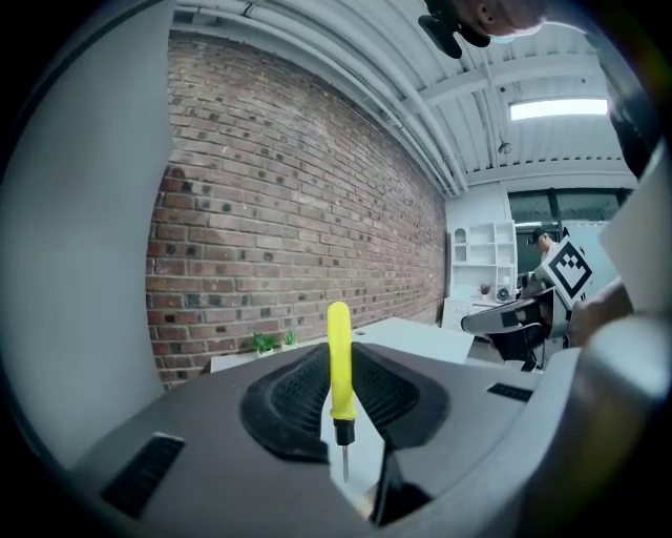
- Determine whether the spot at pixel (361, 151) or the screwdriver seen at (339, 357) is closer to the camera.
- The screwdriver seen at (339, 357)
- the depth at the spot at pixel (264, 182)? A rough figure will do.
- 586 millimeters
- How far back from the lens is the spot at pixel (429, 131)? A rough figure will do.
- 1234 millimeters
